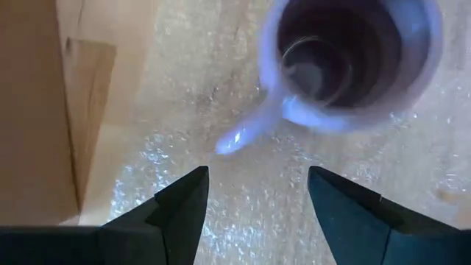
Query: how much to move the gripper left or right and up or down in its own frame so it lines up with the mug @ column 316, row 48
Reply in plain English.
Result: In the end effector's frame, pointing the fingers straight at the mug @ column 316, row 48 calls for a shift of 2 in to the right and 2 in up.
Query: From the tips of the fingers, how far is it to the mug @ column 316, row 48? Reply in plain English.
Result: The gap between the jaw tips and the mug @ column 316, row 48 is about 6 in.
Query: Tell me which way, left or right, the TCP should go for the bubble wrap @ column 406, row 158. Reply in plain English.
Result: From the hand's current position, the bubble wrap @ column 406, row 158 is to the right.
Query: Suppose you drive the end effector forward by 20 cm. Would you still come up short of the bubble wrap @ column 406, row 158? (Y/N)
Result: N.
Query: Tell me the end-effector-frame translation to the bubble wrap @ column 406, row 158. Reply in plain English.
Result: Measured from the fingertips in the gripper frame, the bubble wrap @ column 406, row 158 lies 6 in to the right, 2 in down and 5 in forward.
